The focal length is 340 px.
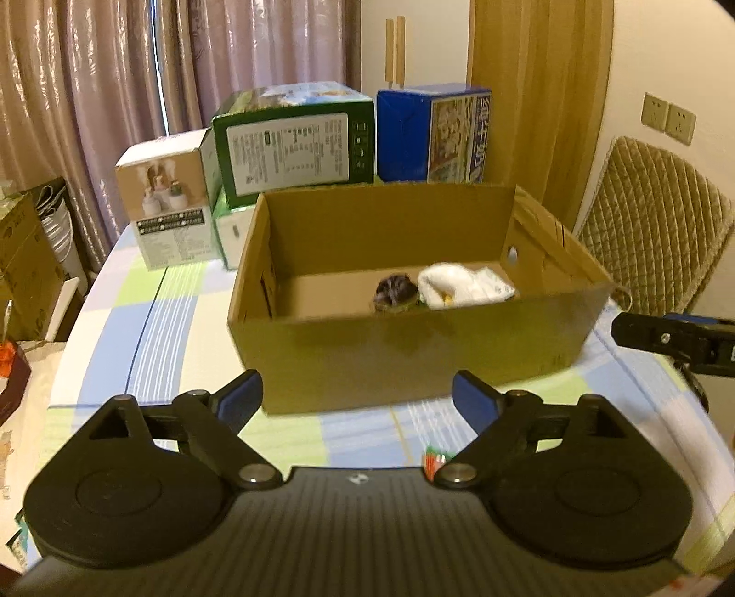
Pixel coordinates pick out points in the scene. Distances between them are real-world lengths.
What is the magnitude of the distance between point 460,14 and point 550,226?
1.818 feet

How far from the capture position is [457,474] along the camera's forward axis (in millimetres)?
60

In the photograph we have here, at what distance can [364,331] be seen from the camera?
0.240m

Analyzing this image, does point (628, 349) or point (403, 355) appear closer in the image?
point (403, 355)

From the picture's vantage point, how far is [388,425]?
0.305 m

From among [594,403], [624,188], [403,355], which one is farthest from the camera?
[624,188]

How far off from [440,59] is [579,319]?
70.3 centimetres

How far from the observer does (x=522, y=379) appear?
32.8cm

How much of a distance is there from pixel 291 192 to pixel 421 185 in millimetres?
157

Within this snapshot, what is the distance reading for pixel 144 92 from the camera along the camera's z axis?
39.33 inches

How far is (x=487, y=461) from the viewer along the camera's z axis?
0.209ft

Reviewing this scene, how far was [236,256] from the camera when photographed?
1.538ft

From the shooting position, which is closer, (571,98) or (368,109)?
(368,109)

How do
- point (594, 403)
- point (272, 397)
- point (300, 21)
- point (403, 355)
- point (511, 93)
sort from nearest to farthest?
point (594, 403)
point (403, 355)
point (272, 397)
point (511, 93)
point (300, 21)

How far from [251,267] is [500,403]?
0.248 metres

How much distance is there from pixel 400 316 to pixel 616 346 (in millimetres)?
346

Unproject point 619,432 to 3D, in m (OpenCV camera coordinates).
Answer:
(0.069, 0.037, 0.065)

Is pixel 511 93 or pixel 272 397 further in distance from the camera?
pixel 511 93

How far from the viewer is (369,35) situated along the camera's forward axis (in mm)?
1012

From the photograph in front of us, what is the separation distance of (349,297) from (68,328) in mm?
1143

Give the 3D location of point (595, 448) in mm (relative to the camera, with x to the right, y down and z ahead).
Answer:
(53, 35, 57)

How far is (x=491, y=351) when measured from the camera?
0.281m

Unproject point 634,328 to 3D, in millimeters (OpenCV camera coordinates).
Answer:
(153, 20, 144)
